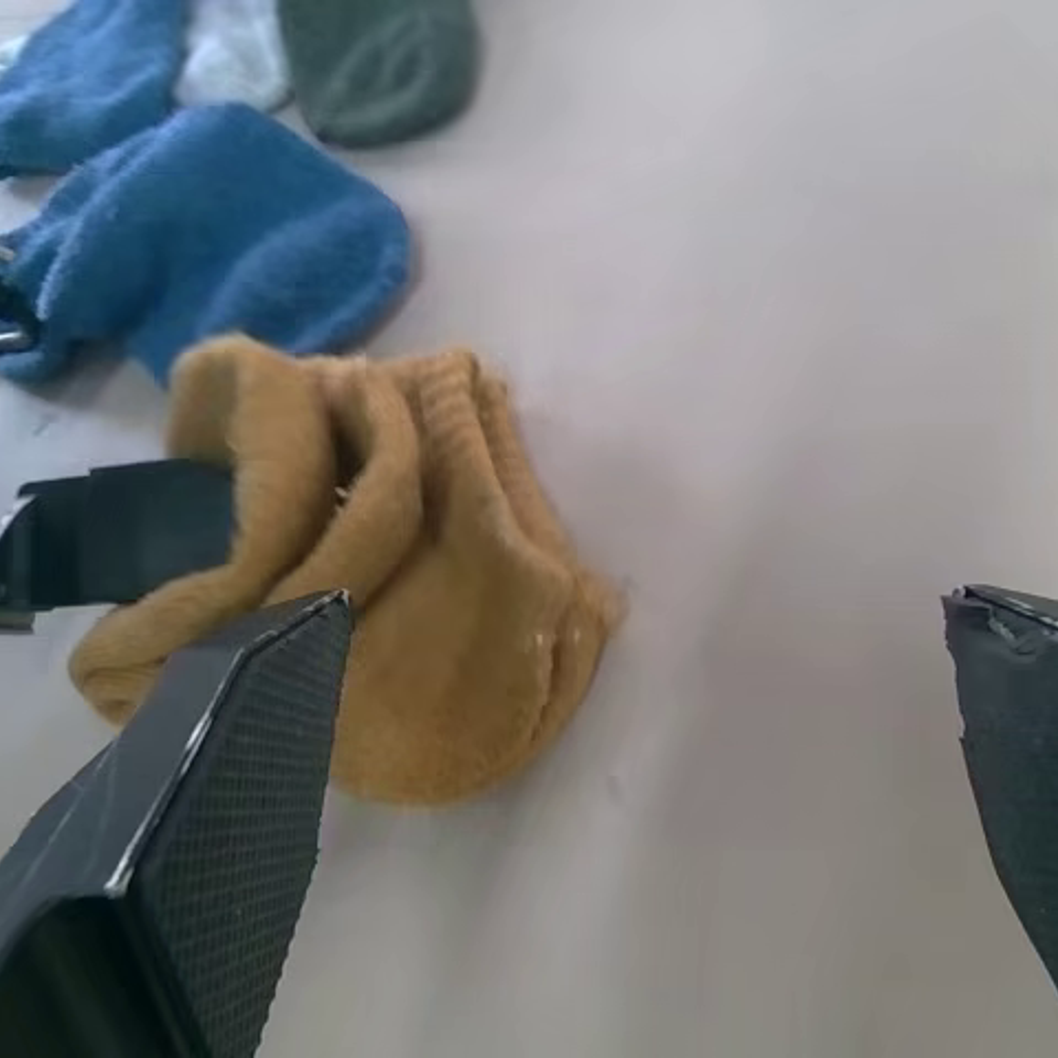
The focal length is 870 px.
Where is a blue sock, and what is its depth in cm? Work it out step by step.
Location: (212, 225)
Edges: (4, 272), (398, 208)
Size in pixels = sqrt((398 - 4)^2 + (272 - 208)^2) = 399 px
True size ≈ 11.4 cm
Distance from the camera = focal length * true size / size in pixels = 870 * 11.4 / 399 = 24.9 cm
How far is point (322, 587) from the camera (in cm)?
14.8
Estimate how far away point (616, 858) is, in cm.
14.7
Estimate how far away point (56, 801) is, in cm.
6.4
